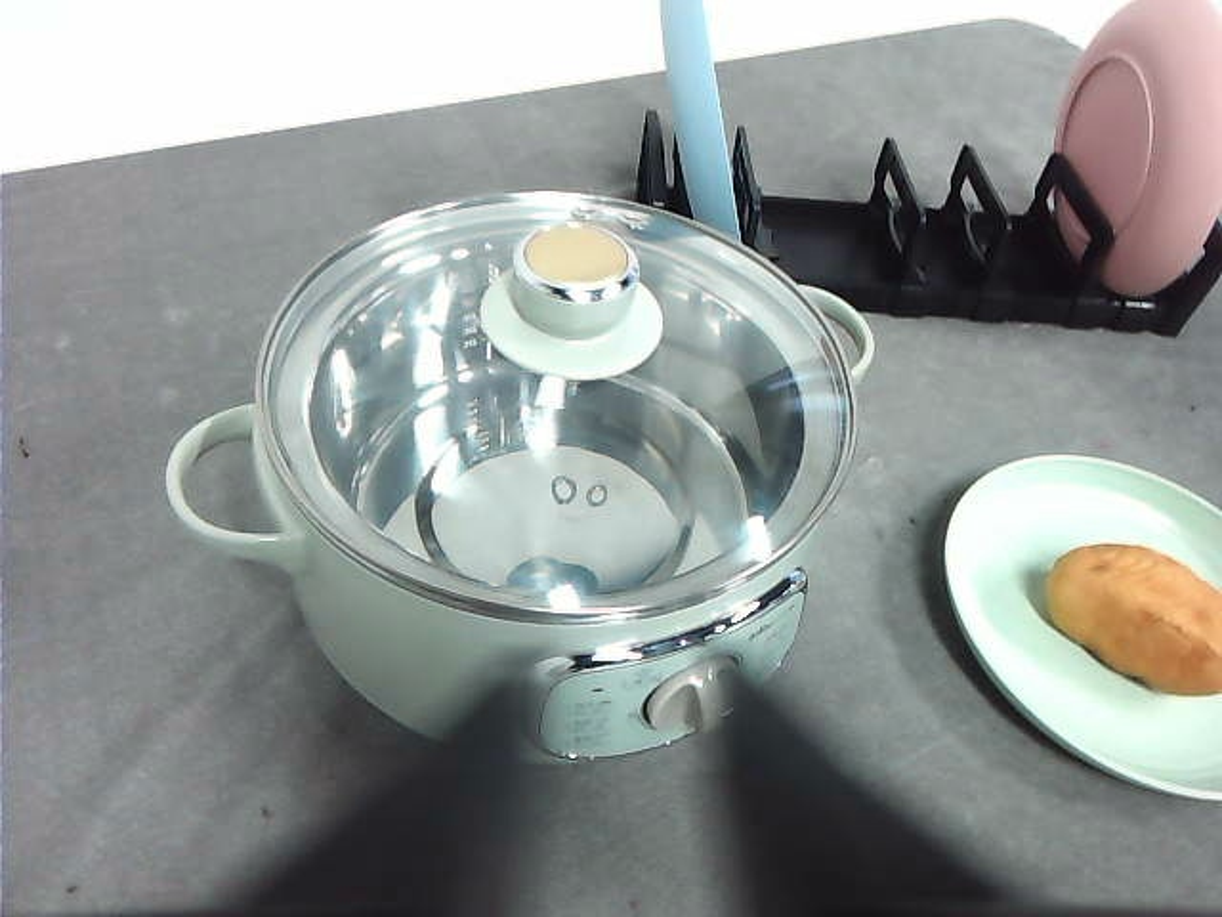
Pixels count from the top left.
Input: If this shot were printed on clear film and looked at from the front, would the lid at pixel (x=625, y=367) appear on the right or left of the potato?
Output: left
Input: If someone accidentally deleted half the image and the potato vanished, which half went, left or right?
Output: right
